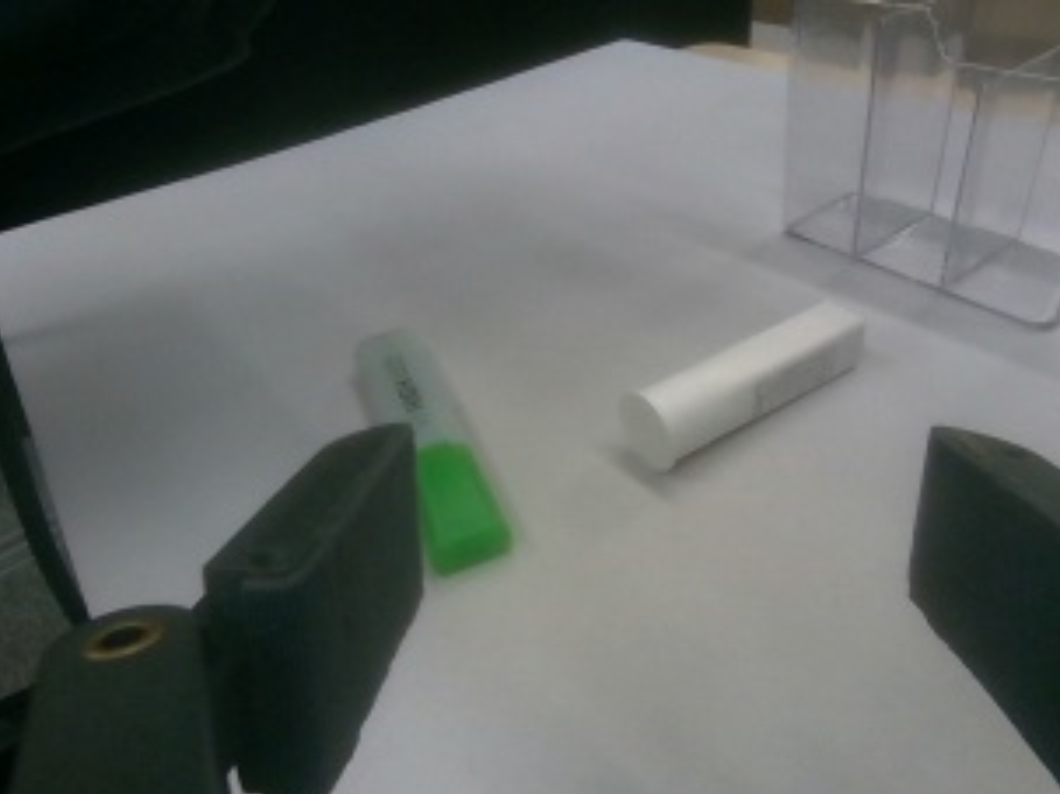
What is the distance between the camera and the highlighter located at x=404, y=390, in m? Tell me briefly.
About 0.264 m.
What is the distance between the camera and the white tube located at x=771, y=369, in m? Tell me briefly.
About 0.243 m.
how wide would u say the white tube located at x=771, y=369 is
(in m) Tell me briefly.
Looks like 0.024 m.
